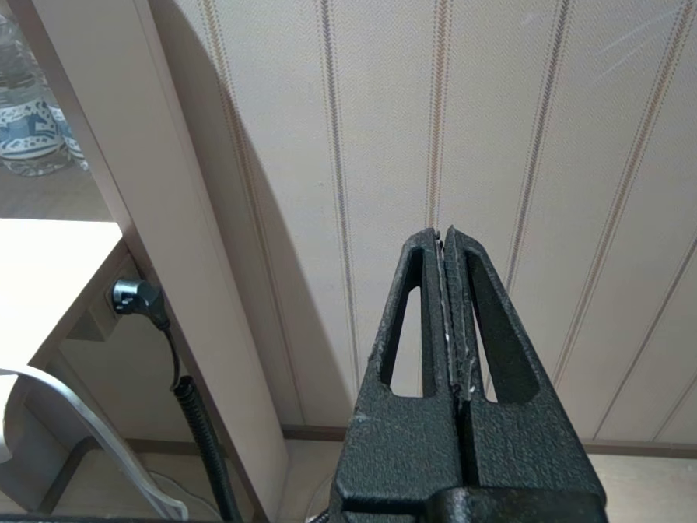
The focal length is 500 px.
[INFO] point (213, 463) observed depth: 66.7 cm
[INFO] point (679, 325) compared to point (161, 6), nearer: point (161, 6)
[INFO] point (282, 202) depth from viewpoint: 67.6 cm
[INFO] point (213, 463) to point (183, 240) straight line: 30.3 cm
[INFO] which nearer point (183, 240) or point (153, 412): point (183, 240)
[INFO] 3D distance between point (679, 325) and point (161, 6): 77.0 cm
